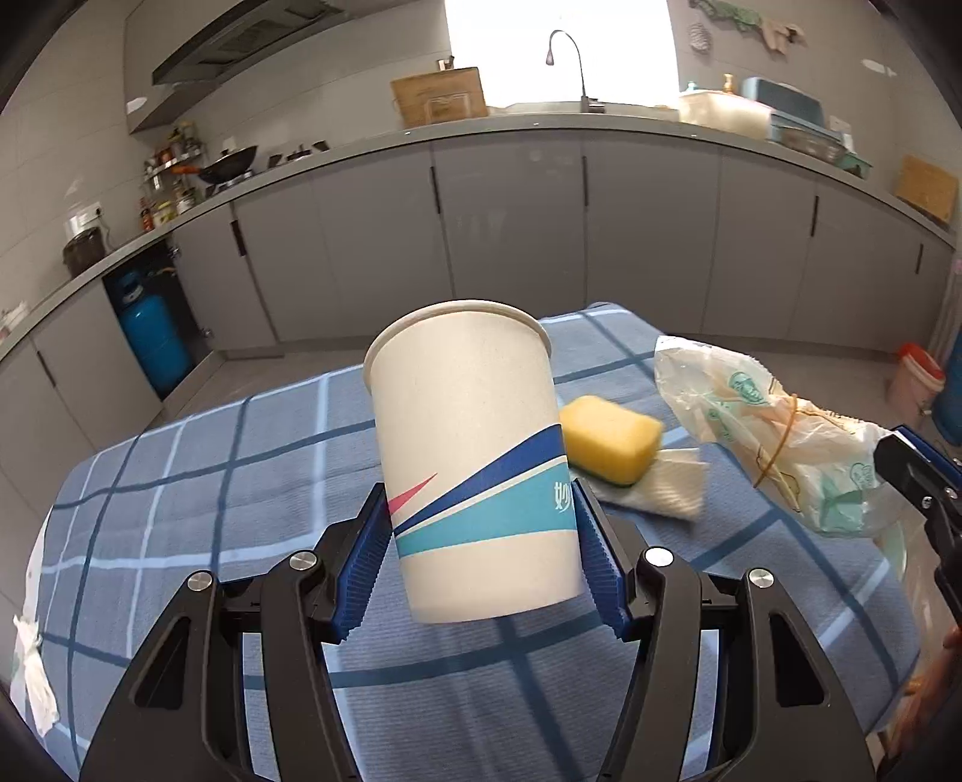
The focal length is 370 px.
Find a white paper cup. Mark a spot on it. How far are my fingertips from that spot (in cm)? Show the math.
Where the fingertips would meet: at (476, 491), depth ≈ 13.1 cm
White paper cup: at (475, 440), depth ≈ 9.4 cm
Ahead = object depth − fingertip depth = 9.4 − 13.1 = -3.7 cm
Right of the fingertips ≈ 0.0 cm
Down from the fingertips ≈ -2.3 cm
Straight-line distance = √(ahead² + right² + down²) = √((-3.7)² + 0.0² + (-2.3)²) = 4.4 cm
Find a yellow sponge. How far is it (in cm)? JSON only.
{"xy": [611, 440], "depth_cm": 21.4}
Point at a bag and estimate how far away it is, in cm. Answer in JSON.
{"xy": [782, 434], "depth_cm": 11.7}
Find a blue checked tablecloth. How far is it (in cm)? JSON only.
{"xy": [181, 512], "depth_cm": 25.8}
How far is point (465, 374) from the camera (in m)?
0.101
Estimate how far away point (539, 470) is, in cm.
9.4
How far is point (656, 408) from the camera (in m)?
0.299
